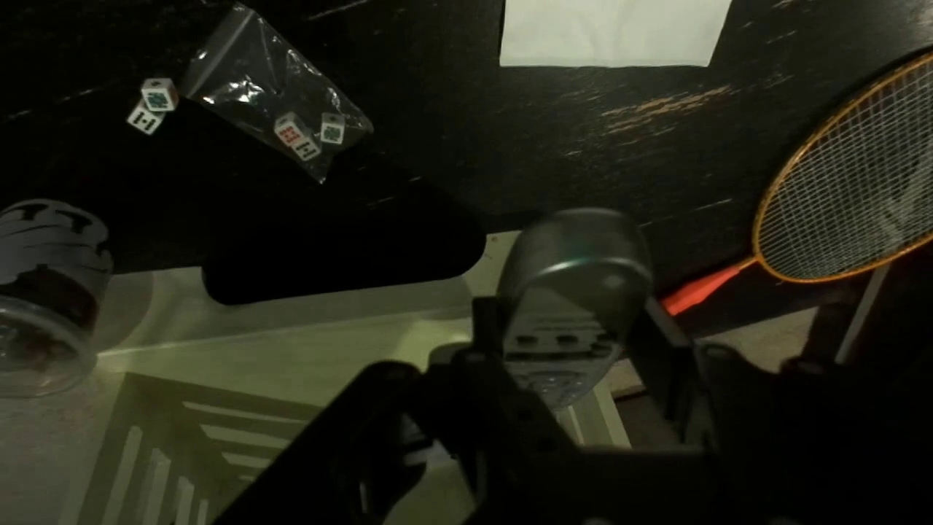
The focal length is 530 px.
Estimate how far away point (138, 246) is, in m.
0.457
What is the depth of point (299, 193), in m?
0.443
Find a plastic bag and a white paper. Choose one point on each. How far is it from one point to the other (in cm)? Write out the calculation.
Plastic bag: at (251, 81), depth ≈ 37.1 cm
White paper: at (610, 33), depth ≈ 38.2 cm
Difference across the image ≈ 25.5 cm
Depth difference = 38.2 - 37.1 = 1.1 cm
Total distance = sqrt(difference across the image^2 + depth difference^2) = sqrt(25.5^2 + 1.1^2) = 25.5 cm
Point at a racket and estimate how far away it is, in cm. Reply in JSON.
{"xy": [843, 217], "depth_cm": 54.7}
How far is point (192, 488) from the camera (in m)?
0.526
